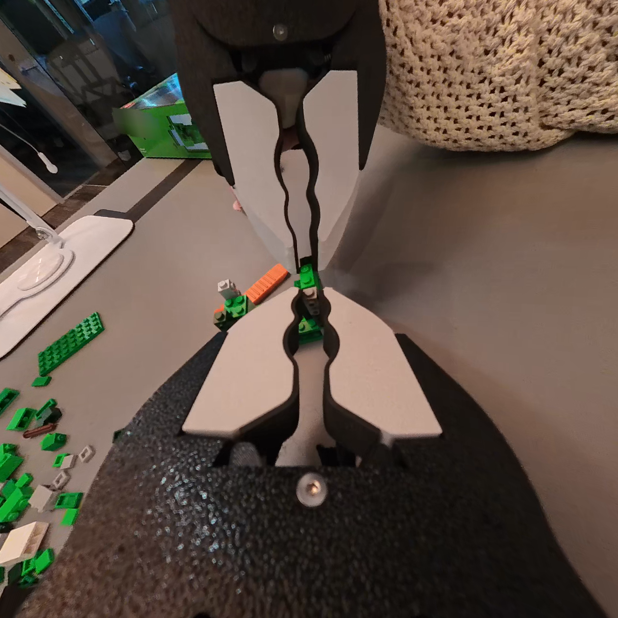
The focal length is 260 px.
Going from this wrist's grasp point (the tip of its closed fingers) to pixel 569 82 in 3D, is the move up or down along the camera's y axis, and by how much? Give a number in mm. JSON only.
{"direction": "up", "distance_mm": 149}

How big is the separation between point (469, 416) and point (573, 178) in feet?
0.786

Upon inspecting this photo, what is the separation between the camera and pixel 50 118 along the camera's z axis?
269.8cm

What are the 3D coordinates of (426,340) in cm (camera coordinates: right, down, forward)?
(7.2, 1.9, 16.0)

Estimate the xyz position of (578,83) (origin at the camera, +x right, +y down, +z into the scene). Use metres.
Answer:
(0.187, -0.156, 0.179)

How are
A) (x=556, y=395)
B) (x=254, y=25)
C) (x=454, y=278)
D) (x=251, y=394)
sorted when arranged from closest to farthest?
(x=251, y=394), (x=254, y=25), (x=556, y=395), (x=454, y=278)

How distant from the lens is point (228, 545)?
0.140 ft

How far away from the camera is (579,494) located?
4.20 inches

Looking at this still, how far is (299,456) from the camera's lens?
0.144 meters

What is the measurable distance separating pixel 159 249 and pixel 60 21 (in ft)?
14.567

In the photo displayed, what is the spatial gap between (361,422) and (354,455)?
0.086 m

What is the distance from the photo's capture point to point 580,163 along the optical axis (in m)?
0.202

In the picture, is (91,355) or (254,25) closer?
(254,25)

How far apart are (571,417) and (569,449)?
0.048ft

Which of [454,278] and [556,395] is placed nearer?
[556,395]

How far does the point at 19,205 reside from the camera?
343mm

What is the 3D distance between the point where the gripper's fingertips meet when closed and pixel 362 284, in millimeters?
67

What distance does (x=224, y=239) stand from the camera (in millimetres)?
283

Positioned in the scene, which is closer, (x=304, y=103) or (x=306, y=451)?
(x=304, y=103)

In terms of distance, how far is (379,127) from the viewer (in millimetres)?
319

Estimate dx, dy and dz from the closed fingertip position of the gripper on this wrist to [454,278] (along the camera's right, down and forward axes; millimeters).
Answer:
(99, -12, 34)

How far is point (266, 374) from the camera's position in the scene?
0.258 ft

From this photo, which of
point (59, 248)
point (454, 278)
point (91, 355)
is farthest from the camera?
point (59, 248)

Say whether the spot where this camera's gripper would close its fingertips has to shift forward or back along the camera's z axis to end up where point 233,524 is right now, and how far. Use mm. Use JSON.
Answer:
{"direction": "back", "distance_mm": 99}

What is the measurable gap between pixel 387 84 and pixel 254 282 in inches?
7.44

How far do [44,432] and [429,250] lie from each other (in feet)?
1.083

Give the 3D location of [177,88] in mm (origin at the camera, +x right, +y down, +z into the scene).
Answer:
(-210, -353, 414)
